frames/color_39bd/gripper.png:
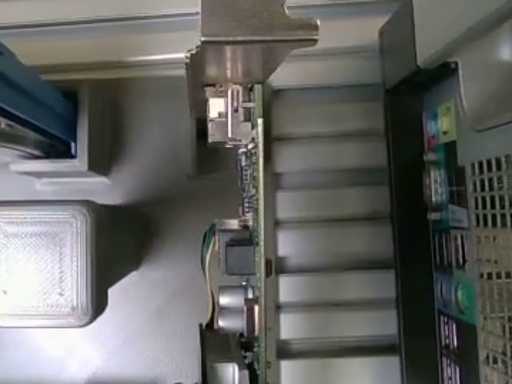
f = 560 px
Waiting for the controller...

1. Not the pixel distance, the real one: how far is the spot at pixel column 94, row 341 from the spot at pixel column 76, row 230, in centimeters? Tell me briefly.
I'd say 15.4 cm.
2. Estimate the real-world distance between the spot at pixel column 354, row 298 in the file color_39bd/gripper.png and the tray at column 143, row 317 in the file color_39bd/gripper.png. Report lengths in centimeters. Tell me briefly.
Around 10.1 cm, point to point.
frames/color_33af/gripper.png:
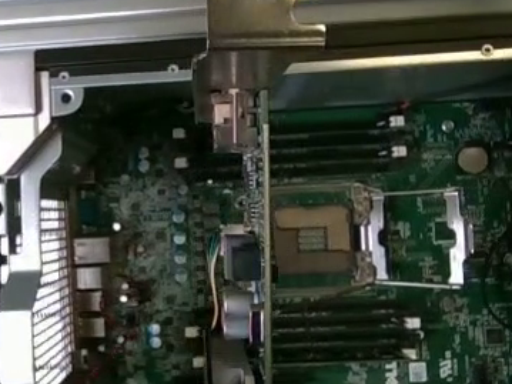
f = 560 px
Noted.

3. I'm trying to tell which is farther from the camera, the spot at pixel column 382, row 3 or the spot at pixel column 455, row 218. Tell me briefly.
The spot at pixel column 382, row 3, by depth.
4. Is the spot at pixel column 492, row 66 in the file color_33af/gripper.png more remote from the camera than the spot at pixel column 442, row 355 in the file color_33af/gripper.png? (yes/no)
no
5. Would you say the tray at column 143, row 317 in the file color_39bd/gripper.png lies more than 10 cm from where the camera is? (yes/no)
yes
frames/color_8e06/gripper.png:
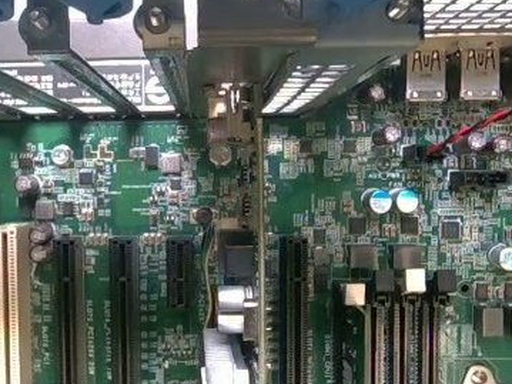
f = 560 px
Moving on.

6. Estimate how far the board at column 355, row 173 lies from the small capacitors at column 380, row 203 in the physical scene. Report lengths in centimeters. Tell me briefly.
Estimated: 1.5 cm.
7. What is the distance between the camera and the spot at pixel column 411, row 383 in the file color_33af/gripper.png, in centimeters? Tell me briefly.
Roughly 40.2 cm.
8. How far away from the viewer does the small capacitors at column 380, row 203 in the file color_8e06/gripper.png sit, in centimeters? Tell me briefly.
About 20.3 cm from the camera.
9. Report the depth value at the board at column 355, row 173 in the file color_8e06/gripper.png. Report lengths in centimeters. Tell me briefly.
21.1 cm or so.
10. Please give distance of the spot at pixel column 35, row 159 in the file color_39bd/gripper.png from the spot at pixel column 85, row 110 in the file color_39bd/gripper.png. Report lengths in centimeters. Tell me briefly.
That's roughly 2.9 cm.
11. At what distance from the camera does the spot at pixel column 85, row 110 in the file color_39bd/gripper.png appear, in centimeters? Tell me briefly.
About 22.6 cm from the camera.
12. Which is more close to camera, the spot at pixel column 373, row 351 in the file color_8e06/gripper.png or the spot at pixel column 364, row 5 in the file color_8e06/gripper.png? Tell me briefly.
The spot at pixel column 364, row 5 in the file color_8e06/gripper.png is the nearer one.
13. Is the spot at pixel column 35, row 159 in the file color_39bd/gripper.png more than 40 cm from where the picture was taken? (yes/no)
no
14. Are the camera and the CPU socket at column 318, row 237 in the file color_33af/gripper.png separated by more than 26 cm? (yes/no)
yes
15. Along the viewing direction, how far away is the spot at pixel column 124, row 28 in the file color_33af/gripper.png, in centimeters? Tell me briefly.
42.0 cm or so.
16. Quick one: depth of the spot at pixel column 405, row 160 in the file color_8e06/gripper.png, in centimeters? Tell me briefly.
About 21.2 cm.
